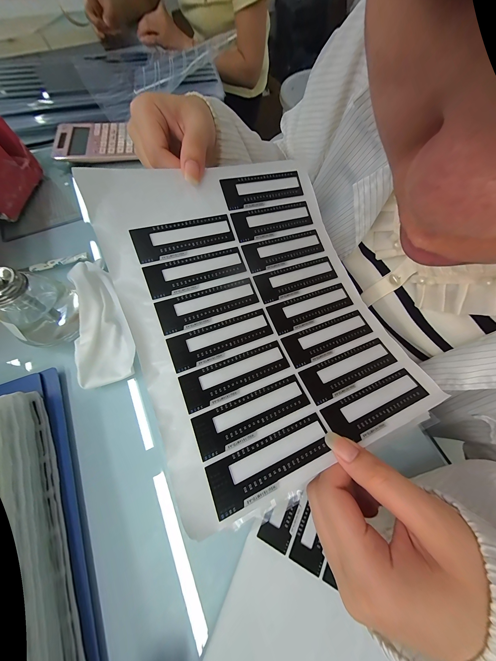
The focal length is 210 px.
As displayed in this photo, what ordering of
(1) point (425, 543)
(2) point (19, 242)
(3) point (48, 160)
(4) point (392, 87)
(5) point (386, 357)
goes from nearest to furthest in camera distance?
(4) point (392, 87) < (1) point (425, 543) < (5) point (386, 357) < (2) point (19, 242) < (3) point (48, 160)

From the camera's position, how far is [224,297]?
19.2cm

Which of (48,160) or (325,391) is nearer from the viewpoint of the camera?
(325,391)

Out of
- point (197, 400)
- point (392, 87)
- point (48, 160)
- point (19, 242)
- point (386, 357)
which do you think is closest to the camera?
point (392, 87)

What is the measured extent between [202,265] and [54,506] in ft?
0.877

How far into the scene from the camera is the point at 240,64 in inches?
25.56

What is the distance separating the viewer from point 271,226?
0.216 metres

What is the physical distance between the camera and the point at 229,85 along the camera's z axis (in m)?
0.664

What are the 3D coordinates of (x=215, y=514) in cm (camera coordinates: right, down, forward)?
(-1.9, 10.8, 12.6)

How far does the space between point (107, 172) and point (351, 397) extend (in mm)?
258

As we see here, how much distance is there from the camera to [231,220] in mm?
205

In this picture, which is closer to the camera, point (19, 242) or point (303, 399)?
point (303, 399)

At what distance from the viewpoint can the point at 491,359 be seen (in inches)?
6.77

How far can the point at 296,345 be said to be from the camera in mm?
189

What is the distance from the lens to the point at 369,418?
0.160m

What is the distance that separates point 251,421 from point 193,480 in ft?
0.166

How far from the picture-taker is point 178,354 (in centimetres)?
17.1

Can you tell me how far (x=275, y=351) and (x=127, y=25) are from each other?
1.070m

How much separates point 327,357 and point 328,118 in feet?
0.856

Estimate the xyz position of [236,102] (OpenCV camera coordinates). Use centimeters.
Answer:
(-3.9, -78.7, 73.7)

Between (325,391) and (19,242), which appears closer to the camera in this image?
(325,391)

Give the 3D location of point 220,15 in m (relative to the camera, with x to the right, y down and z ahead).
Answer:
(-0.076, -0.874, 0.592)

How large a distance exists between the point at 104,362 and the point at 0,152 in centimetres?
36.4
